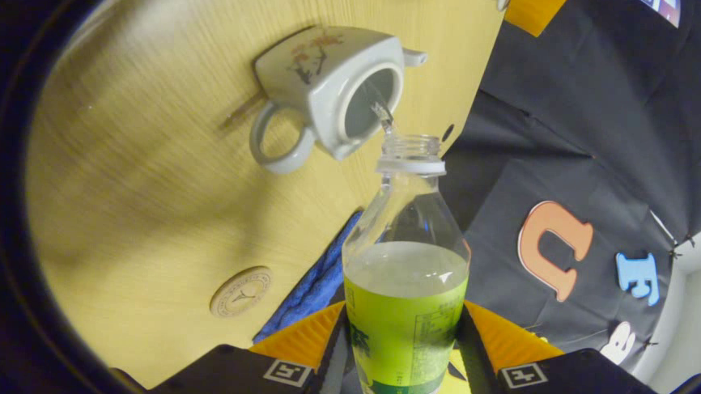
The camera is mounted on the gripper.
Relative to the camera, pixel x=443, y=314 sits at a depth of 10cm.
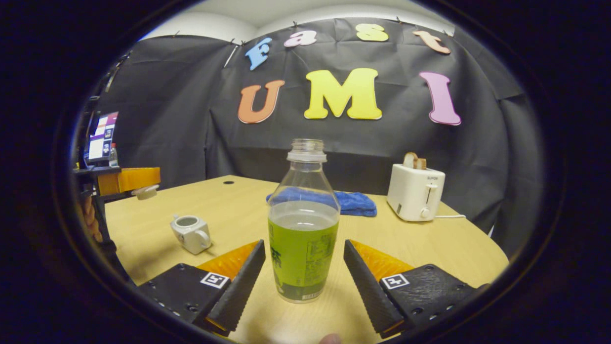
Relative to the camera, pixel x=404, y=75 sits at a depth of 49cm.
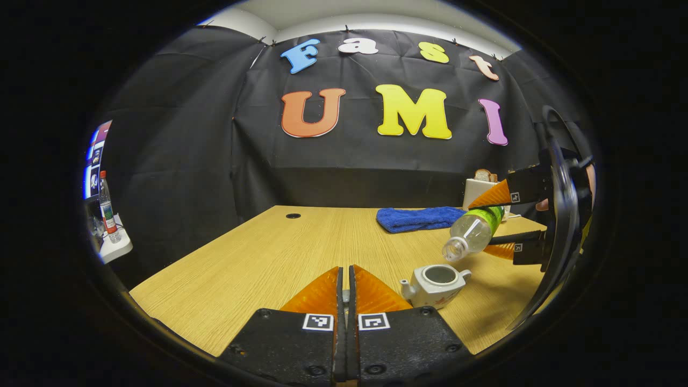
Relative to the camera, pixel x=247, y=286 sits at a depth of 20cm.
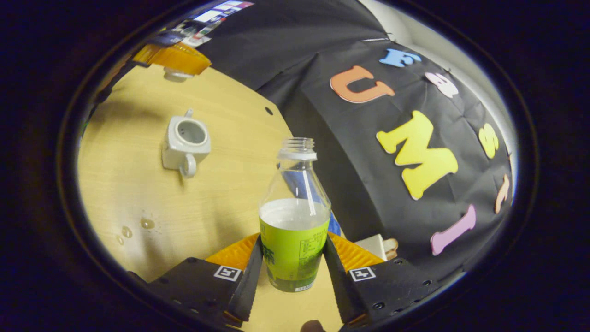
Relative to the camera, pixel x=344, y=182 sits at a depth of 60cm.
